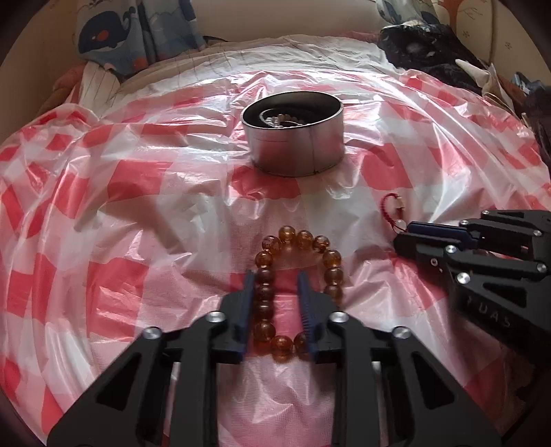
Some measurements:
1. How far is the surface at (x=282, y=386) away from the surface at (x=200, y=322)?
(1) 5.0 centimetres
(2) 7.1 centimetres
(1)
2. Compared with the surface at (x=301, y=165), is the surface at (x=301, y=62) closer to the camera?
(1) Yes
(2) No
(2)
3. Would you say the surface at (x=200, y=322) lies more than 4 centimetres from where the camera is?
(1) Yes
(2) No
(1)
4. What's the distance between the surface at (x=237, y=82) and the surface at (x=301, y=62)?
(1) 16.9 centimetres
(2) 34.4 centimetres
(2)
